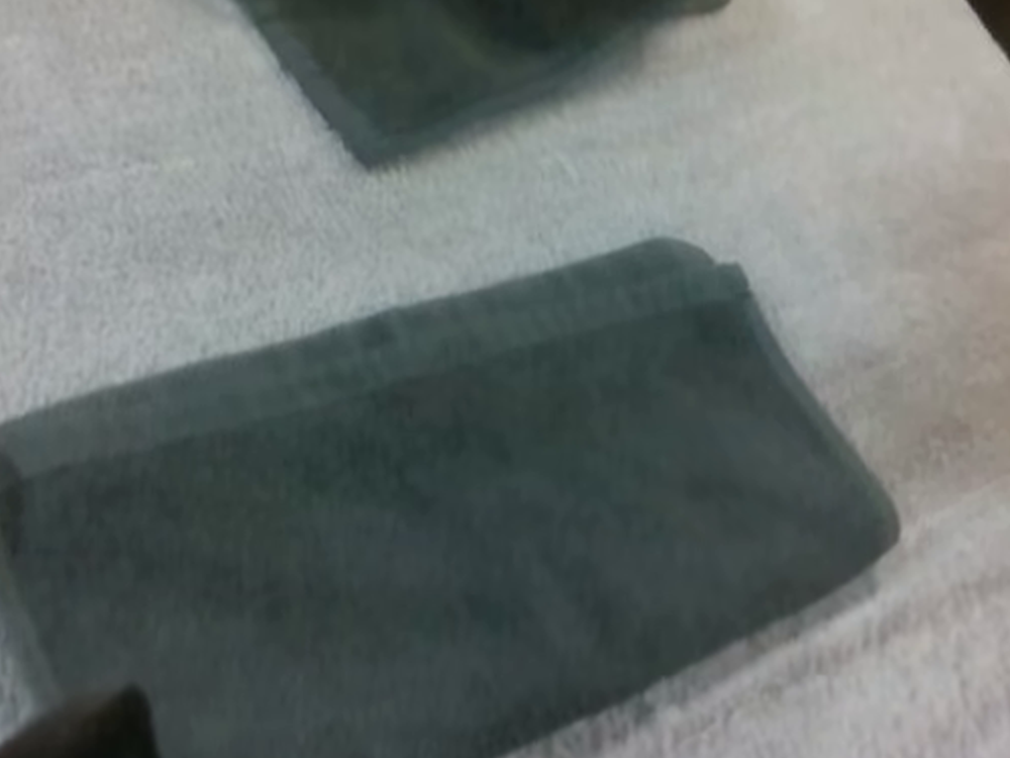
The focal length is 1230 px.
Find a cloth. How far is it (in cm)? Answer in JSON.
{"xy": [394, 544], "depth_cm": 37.5}
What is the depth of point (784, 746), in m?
0.405
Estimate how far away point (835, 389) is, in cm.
48.9
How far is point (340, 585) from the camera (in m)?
0.361
